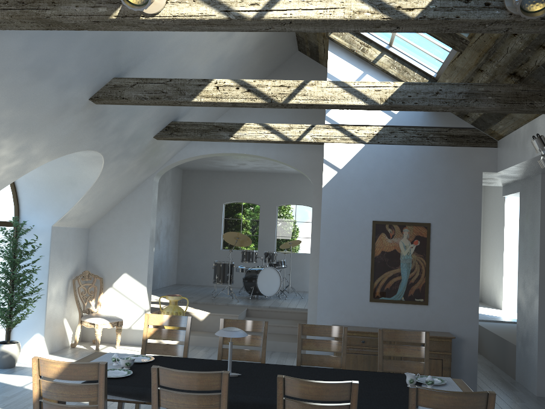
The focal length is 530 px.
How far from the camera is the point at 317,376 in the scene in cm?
414

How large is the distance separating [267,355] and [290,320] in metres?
1.68

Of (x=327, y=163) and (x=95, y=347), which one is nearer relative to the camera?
(x=327, y=163)

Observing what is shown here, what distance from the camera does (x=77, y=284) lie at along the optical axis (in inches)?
328

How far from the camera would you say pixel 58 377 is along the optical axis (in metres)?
3.18

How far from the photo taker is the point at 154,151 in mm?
7820

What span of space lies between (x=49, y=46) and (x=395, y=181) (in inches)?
174

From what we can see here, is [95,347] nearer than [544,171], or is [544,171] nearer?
[544,171]

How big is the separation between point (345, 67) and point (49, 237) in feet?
15.5

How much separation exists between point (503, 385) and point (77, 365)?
5.92 metres

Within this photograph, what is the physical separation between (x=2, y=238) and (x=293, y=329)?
479cm

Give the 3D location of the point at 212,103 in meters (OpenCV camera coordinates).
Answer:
(-0.59, -1.00, 5.31)

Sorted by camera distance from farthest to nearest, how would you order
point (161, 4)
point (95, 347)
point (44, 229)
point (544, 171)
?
point (95, 347), point (44, 229), point (544, 171), point (161, 4)

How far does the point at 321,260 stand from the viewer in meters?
6.99

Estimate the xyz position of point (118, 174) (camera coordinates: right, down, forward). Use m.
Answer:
(-2.19, -0.43, 7.61)

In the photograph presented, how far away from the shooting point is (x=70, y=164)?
7.05 m

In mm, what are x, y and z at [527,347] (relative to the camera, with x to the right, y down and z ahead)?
(3334, 1866, 6975)

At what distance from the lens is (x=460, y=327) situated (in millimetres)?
6744

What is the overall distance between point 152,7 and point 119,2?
0.22 m

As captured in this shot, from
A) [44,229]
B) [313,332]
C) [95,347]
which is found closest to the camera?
[313,332]

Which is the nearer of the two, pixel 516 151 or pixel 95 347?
pixel 516 151

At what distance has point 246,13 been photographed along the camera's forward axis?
10.6 ft

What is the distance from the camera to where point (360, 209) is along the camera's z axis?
6980 millimetres
